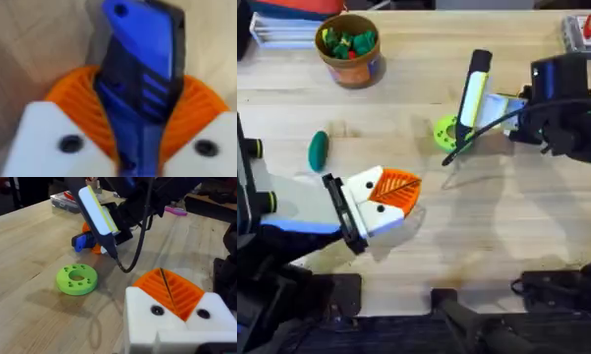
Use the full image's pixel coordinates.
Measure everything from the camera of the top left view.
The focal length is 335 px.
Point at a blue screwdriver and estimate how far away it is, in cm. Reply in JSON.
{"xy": [140, 61], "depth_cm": 14.0}
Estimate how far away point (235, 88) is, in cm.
34.2
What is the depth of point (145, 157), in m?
0.15
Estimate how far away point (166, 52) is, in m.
0.14
